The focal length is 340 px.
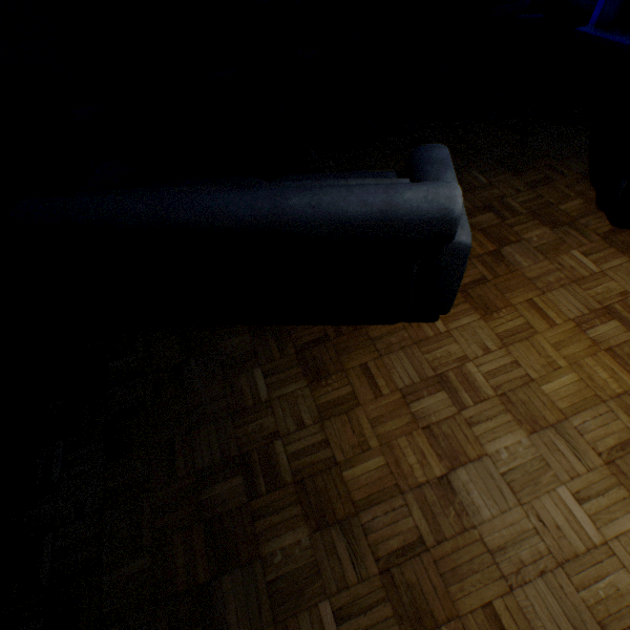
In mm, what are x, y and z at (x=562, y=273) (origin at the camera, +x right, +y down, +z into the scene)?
(1797, -303, 2395)

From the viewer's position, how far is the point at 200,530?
1715mm

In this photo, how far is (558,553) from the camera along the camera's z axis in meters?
1.49

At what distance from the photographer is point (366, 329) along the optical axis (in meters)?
2.31

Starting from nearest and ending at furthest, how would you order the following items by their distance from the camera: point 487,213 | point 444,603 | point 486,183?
point 444,603 < point 487,213 < point 486,183

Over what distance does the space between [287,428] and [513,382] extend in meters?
1.37

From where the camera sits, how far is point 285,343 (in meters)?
2.32

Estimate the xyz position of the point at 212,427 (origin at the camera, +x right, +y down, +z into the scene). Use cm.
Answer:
(-61, 67, 203)

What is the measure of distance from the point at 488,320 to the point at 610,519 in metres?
1.17

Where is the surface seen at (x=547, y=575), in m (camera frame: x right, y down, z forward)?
(1.02, 1.14, 1.45)

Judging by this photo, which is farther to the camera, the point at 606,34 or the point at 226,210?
the point at 606,34

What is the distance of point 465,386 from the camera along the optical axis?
1.99 meters

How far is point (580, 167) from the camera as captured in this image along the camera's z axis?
3.09 metres

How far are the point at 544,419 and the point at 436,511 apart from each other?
31.4 inches

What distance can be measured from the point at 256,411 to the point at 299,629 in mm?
1018

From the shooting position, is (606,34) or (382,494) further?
(606,34)

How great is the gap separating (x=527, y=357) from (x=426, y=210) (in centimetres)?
122

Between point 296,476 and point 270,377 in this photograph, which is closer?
point 296,476

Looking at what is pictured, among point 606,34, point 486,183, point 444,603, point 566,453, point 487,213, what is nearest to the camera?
point 444,603

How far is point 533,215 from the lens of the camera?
9.12 feet

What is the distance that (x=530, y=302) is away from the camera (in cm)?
228

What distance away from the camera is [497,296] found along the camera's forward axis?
7.68 ft

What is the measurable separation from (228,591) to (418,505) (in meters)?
0.97
